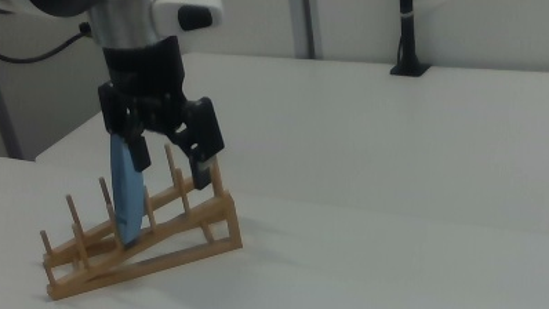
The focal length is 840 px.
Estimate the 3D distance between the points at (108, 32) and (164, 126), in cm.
11.4
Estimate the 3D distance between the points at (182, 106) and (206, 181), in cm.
8.7
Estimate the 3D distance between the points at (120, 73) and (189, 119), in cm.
8.0
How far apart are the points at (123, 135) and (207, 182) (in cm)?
11.3
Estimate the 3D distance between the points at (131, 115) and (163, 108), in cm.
4.4
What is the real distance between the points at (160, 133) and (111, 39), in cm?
12.1
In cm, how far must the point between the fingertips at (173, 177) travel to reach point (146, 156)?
4.6
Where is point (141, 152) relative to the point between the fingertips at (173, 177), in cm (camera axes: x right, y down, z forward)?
-3.7, -2.9, 1.1
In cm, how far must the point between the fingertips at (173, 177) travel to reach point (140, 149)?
5.0
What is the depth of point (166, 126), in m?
0.860
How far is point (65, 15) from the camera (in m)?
0.716
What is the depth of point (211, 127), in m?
0.854
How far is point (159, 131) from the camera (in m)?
0.882
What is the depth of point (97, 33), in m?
0.803
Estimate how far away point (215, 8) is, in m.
0.802
